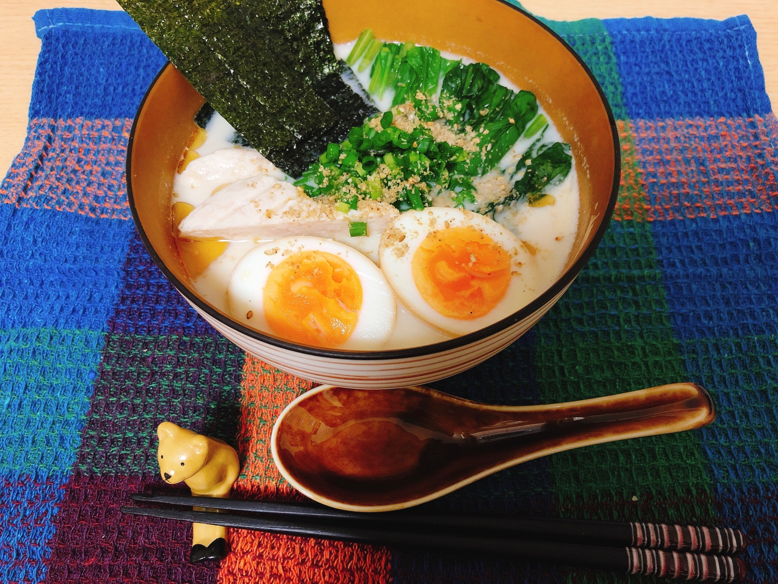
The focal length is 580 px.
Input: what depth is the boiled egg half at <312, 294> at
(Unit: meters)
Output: 0.215
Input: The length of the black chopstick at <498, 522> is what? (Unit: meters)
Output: 0.203
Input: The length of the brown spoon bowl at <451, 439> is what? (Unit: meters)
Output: 0.161
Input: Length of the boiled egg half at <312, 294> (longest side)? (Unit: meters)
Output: 0.063
